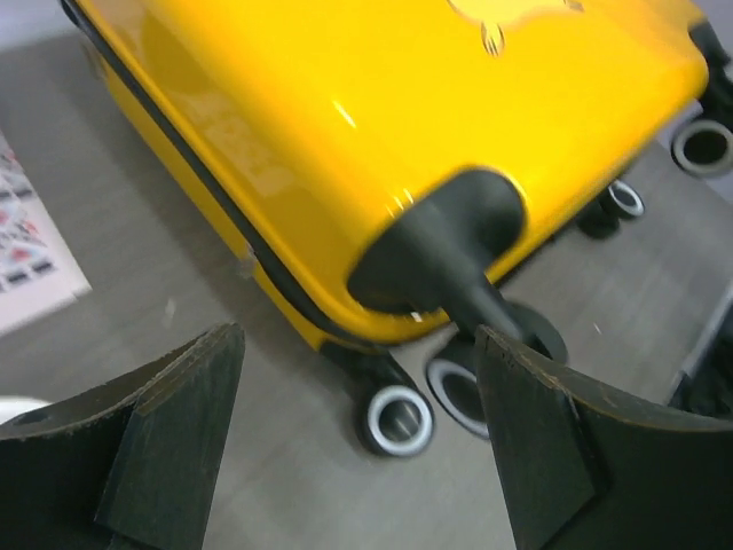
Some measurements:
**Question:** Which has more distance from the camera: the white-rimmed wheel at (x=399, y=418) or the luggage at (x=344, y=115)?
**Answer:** white-rimmed wheel

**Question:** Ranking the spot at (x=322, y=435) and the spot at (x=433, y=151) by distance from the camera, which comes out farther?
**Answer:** spot at (x=322, y=435)

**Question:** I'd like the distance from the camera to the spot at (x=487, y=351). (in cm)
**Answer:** 13.5

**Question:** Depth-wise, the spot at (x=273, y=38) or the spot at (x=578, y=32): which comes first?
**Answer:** spot at (x=273, y=38)

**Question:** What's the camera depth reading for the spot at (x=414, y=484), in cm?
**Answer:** 35.6

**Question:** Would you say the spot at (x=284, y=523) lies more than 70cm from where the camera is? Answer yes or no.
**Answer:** no

